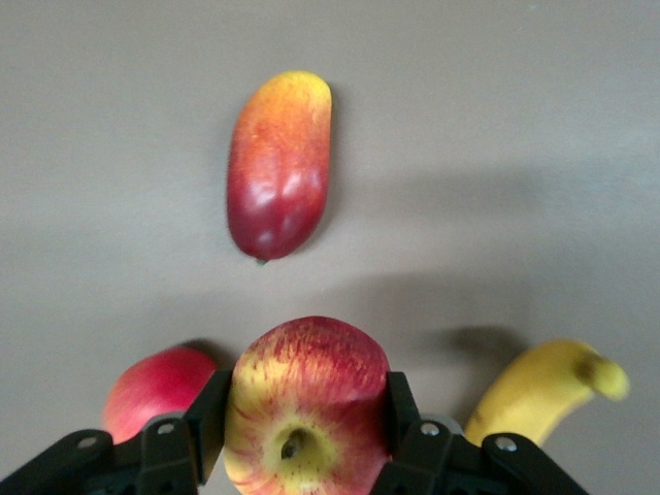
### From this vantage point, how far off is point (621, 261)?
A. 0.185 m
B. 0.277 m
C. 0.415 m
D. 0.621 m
B

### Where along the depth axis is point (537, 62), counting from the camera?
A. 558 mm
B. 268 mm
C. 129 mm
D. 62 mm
B

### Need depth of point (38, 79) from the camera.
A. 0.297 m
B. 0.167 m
A

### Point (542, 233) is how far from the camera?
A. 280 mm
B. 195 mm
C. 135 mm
A

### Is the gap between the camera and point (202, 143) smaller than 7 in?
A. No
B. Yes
A

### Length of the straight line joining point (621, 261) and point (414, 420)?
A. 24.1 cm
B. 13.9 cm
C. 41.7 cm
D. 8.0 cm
A

